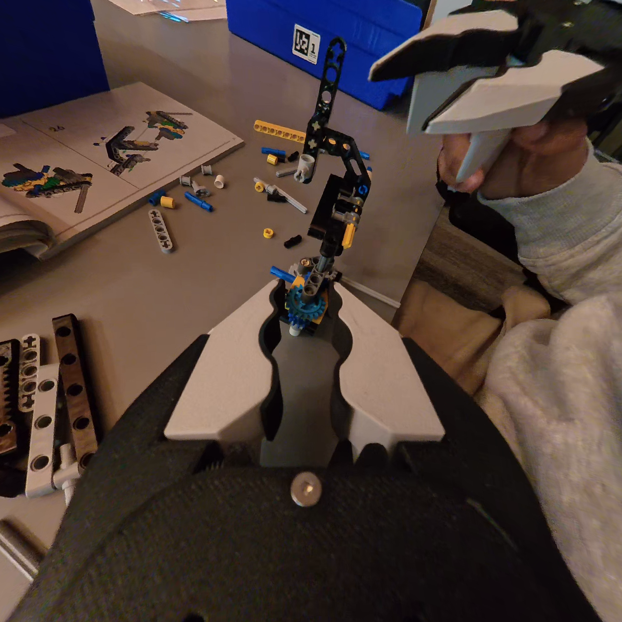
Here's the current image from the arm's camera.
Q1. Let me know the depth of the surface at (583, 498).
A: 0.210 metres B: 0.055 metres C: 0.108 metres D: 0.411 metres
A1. C

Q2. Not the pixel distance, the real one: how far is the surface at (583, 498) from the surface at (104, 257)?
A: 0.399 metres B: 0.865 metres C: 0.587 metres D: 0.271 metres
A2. D

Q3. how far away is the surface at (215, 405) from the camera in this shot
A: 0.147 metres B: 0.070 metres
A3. B

